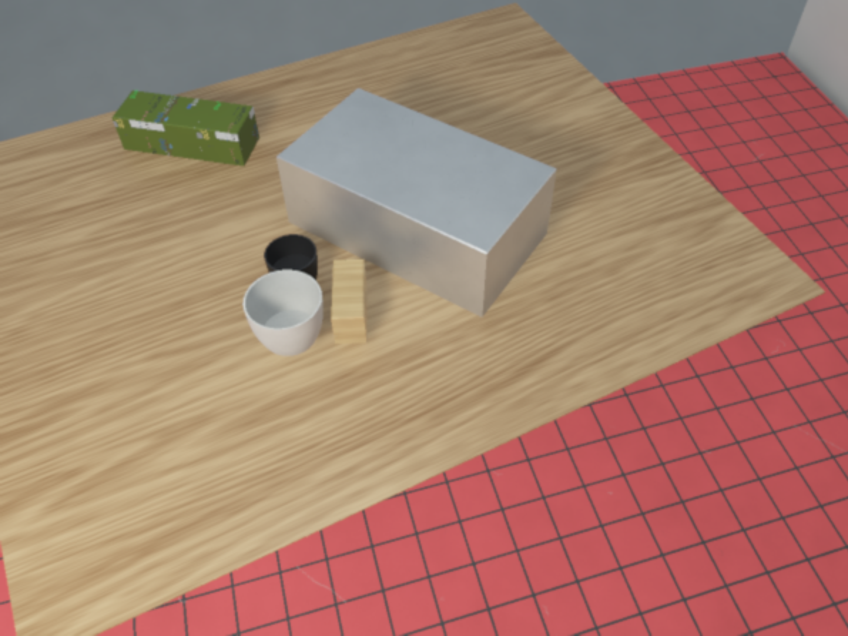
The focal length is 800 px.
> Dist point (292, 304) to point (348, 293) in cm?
4.5
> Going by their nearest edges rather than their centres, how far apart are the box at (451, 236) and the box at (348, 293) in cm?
1.8
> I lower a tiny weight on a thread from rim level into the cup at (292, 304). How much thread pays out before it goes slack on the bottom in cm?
3.3
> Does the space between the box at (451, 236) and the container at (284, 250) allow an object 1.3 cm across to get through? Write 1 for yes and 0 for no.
1
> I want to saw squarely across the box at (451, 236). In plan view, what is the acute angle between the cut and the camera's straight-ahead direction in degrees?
33
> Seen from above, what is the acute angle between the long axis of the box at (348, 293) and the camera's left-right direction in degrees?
87
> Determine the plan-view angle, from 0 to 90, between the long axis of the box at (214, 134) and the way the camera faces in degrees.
77
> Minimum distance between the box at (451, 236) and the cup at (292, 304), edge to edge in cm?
5.6
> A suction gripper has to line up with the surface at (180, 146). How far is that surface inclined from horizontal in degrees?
90
